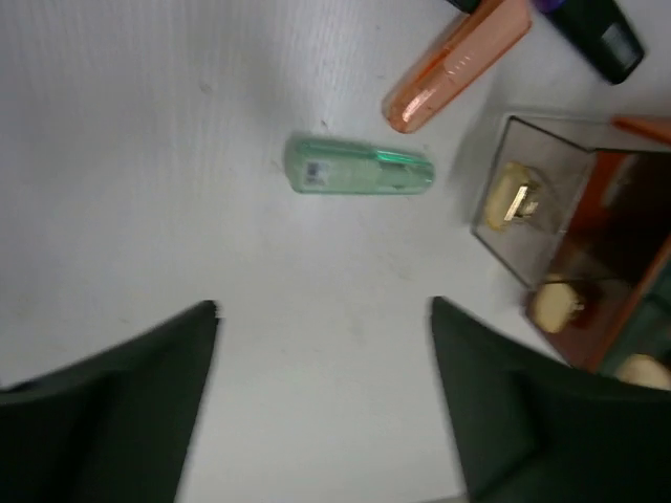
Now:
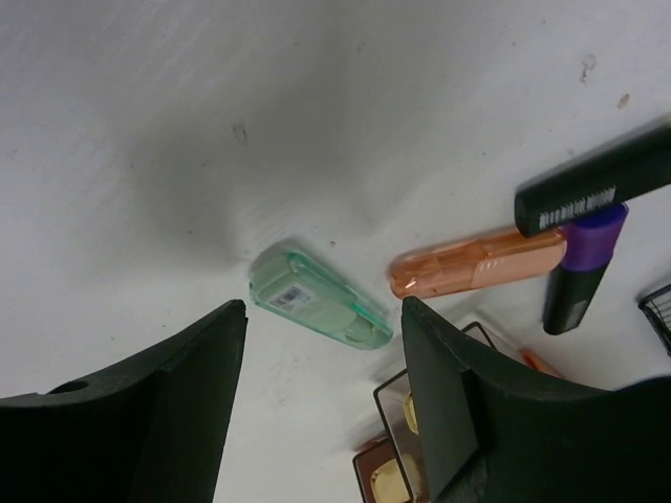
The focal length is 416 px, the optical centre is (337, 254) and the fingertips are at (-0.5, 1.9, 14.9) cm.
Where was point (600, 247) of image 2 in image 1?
out of view
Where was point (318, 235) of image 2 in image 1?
[309, 123]
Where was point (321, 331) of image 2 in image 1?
[367, 192]
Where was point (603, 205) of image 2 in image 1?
out of view
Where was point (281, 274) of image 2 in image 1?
[296, 160]
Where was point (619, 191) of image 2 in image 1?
out of view
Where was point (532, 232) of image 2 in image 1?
[470, 5]
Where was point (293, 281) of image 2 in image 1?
[305, 158]
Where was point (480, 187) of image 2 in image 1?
[394, 6]
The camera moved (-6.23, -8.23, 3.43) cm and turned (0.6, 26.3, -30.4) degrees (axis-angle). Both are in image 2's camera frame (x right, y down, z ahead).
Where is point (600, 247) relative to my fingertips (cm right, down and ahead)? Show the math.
Match in image 1: out of view, so can't triangulate
Depth ~ 19.3 cm
Right of the camera ~ 12.4 cm
Down from the camera ~ -0.3 cm
Offset = (right, down, depth) - fingertips = (12.4, -0.3, 19.3) - (-0.5, 1.9, 14.9) = (12.9, -2.2, 4.4) cm
If I closed now, would that point be between the fingertips? no
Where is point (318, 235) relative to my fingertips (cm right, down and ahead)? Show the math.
Match in image 1: (309, 123)
Lens distortion: small
Without the rotation = (309, 123) rotated by (-0.6, -26.3, 30.4) degrees = (189, 65)
Parallax in y = 65 - 235 = -170 px
Pixels from centre = 65 - 254 = -189 px
Depth = (focal length * move down - pixels from centre * move ahead) / parallax = (416 * (-8.23) - (-189) * 3.43) / (-170) = (-3423.68 - (-648.27)) / (-170) = -2775.41 / (-170) = 16.3 cm
Right of the camera = (x - centre x) * depth / focal length = (318 - 337) * 16.3 / 416 = -0.7 cm
Down from the camera = (y - centre y) * depth / focal length = (235 - 254) * 16.3 / 416 = -0.7 cm
Offset = (right, down, depth) - fingertips = (-0.7, -0.7, 16.3) - (-0.5, 1.9, 14.9) = (-0.2, -2.6, 1.4) cm
If I closed now, would that point be between the fingertips? no
